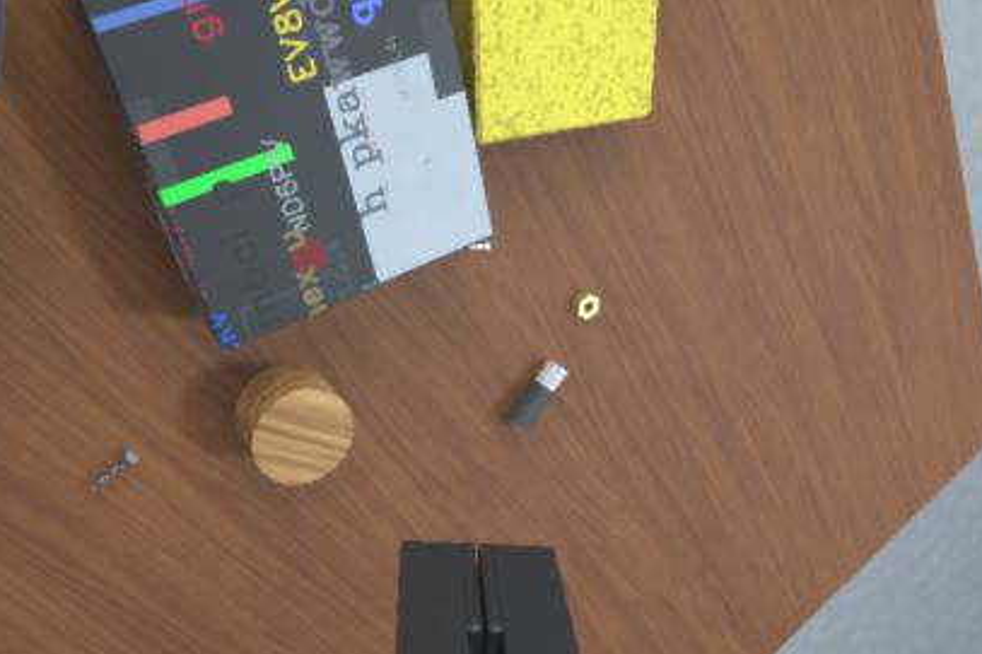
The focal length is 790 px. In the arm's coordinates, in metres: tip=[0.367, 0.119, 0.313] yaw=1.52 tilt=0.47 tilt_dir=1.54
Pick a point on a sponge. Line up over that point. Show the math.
Sponge: at (556, 51)
Spot straight below the gripper: (168, 217)
Offset right in the picture ≈ 0.189 m
Offset up in the picture ≈ 0.063 m
Picture right, in the arm's axes = (cos(yaw), sin(yaw)) = (cos(1.52), sin(1.52)) = (0.051, 0.999)
Picture up, in the arm's axes = (-sin(yaw), cos(yaw)) = (-0.999, 0.051)
Move = offset right × picture right + offset up × picture up = 0.189 × (0.051, 0.999) + 0.063 × (-0.999, 0.051) = (-0.053, 0.192) m
New position = tip + move = (0.367, 0.119) + (-0.053, 0.192) = (0.314, 0.311) m
Distance to move = √((-0.053)² + 0.192²) = 0.199 m
Lined up already (within 0.02 m)? 0.199 ≥ 0.02, so no
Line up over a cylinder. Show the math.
Cylinder: at (293, 423)
Spot straight below the gripper: (168, 217)
Offset right in the picture ≈ 0.053 m
Offset up in the picture ≈ -0.109 m
Picture right, in the arm's axes = (cos(yaw), sin(yaw)) = (cos(1.52), sin(1.52)) = (0.051, 0.999)
Picture up, in the arm's axes = (-sin(yaw), cos(yaw)) = (-0.999, 0.051)
Move = offset right × picture right + offset up × picture up = 0.053 × (0.051, 0.999) + (-0.109) × (-0.999, 0.051) = (0.112, 0.047) m
New position = tip + move = (0.367, 0.119) + (0.112, 0.047) = (0.479, 0.166) m
Distance to move = √(0.112² + 0.047²) = 0.121 m
Lined up already (within 0.02 m)? 0.121 ≥ 0.02, so no
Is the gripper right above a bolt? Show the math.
Bolt: at (129, 459)
Spot straight below the gripper: (168, 217)
Offset right in the picture ≈ -0.024 m
Offset up in the picture ≈ -0.127 m
Picture right, in the arm's axes = (cos(yaw), sin(yaw)) = (cos(1.52), sin(1.52)) = (0.051, 0.999)
Picture up, in the arm's axes = (-sin(yaw), cos(yaw)) = (-0.999, 0.051)
Move = offset right × picture right + offset up × picture up = -0.024 × (0.051, 0.999) + (-0.127) × (-0.999, 0.051) = (0.126, -0.030) m
New position = tip + move = (0.367, 0.119) + (0.126, -0.030) = (0.493, 0.089) m
Distance to move = √(0.126² + (-0.030)²) = 0.130 m
Lined up (within 0.02 m)? 0.130 ≥ 0.02, so no
